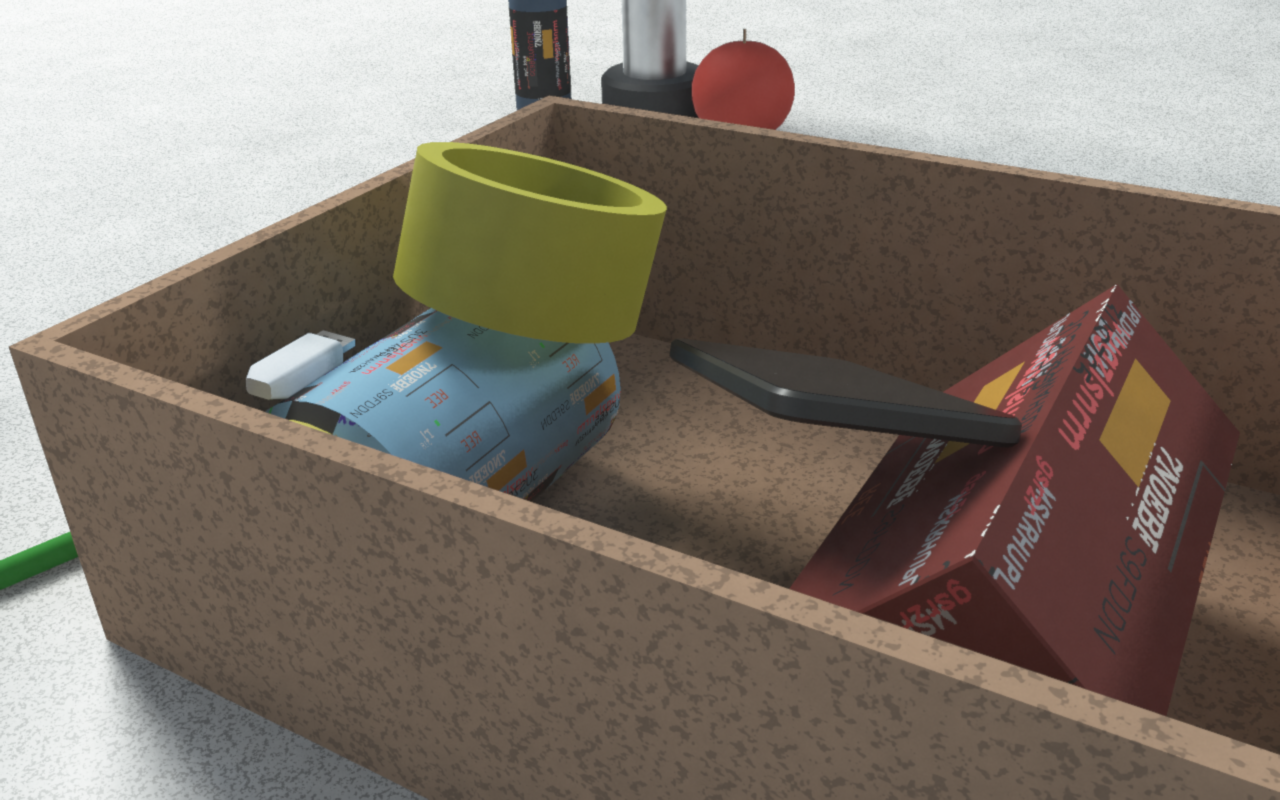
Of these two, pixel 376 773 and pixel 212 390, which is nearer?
pixel 376 773

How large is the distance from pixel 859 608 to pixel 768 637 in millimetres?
55

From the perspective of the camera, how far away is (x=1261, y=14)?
120.3cm

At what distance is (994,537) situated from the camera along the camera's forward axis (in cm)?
28.2

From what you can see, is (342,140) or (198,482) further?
(342,140)

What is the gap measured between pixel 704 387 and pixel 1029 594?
11.70 inches

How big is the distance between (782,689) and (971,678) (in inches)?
1.73

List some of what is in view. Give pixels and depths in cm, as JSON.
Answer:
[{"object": "plug", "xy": [297, 365], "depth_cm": 40.4}]

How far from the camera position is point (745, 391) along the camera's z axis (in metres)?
0.335

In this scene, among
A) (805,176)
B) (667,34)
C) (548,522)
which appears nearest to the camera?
(548,522)

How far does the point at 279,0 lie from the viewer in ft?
4.462

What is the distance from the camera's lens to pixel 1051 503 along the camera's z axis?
1.001 feet

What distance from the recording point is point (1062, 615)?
0.284 meters

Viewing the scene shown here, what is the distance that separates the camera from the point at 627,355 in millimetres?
595

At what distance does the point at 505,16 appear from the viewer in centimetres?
126.6

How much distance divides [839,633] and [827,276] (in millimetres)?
318

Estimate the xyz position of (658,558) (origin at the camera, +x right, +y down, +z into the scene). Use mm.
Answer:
(4, 36, 266)

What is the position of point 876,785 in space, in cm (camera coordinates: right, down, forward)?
(5.2, 8.4, 25.7)
